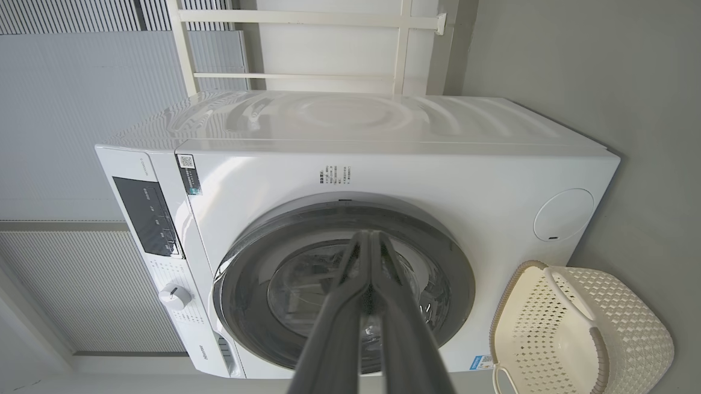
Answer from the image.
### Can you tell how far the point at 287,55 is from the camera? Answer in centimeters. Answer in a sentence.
The distance between the lens and the point at 287,55 is 109.6 cm.

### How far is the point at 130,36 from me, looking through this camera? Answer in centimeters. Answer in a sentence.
The point at 130,36 lies at roughly 103.2 cm from the camera.

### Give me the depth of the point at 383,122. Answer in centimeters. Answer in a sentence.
The point at 383,122 sits 54.0 cm from the camera.

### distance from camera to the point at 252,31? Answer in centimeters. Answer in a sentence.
The point at 252,31 sits 105.8 cm from the camera.

